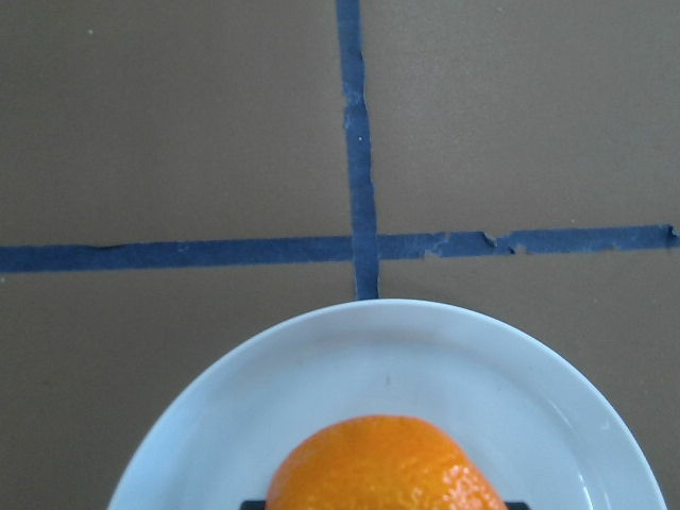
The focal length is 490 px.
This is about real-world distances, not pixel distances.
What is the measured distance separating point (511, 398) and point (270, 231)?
0.11m

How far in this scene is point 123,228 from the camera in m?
0.18

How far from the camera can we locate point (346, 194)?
191 mm

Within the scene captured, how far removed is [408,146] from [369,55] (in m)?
0.04

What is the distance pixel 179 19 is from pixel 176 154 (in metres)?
0.06

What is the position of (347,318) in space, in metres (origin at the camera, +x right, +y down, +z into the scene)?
(0.002, 0.022, 0.169)

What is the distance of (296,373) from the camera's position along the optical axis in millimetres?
171

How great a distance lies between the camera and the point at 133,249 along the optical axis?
181 millimetres

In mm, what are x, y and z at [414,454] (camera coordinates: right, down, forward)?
(22, 59, 144)

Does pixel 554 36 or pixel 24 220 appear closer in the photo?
pixel 24 220

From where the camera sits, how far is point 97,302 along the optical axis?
0.18 m

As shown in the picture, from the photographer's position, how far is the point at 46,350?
0.568ft

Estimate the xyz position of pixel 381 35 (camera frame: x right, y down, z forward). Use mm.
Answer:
(17, -90, 203)

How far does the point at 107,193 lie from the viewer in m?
0.18

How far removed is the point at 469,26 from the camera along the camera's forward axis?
0.21 m

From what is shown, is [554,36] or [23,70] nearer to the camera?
[23,70]

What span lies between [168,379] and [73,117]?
0.347ft

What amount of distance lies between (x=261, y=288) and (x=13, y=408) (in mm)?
94

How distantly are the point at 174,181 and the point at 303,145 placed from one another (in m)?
0.05

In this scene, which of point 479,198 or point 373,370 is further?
point 479,198

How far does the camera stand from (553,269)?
0.19 m
